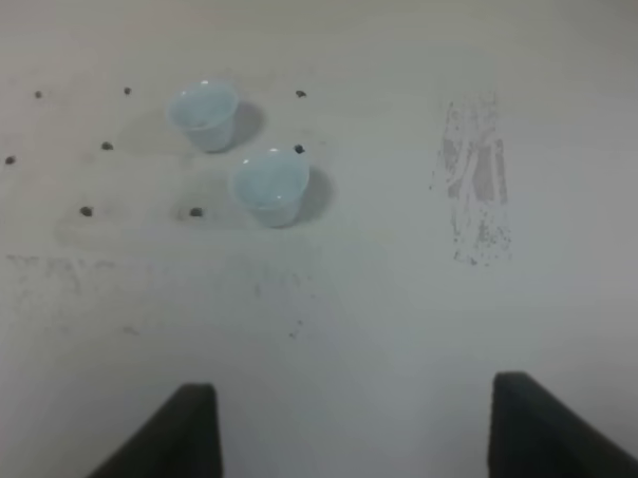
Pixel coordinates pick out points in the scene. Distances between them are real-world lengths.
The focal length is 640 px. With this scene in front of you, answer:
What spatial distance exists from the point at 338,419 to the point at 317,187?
0.190 metres

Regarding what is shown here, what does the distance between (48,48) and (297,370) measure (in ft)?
1.438

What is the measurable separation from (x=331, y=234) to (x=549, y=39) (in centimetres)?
29.4

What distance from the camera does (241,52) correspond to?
0.615m

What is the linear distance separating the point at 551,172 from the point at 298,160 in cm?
19.4

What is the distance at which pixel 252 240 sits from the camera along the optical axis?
0.474 meters

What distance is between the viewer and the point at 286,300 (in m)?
0.439

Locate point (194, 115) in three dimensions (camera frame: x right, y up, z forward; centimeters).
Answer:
(-10.0, 10.0, 52.5)

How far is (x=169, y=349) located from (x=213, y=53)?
31.6 cm

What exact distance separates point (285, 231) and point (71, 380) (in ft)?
0.573

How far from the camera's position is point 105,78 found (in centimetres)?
60.5

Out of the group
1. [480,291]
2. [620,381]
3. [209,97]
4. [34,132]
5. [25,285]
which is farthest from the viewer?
[34,132]

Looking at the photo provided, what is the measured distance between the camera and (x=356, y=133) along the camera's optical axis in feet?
1.755

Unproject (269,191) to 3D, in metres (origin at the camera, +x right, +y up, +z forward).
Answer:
(-0.036, 0.035, 0.478)

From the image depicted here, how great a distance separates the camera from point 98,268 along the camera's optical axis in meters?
0.469

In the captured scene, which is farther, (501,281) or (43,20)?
(43,20)

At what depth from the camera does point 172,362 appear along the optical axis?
0.416m

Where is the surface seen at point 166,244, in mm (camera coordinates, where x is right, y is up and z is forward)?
(-113, -4, 477)

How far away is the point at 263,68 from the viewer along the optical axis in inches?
23.55

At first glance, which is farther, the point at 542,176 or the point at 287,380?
the point at 542,176

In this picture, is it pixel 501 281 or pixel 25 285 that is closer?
pixel 501 281

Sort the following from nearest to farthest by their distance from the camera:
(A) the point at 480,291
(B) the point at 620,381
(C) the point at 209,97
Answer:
1. (B) the point at 620,381
2. (A) the point at 480,291
3. (C) the point at 209,97

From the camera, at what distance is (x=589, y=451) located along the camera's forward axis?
0.105m
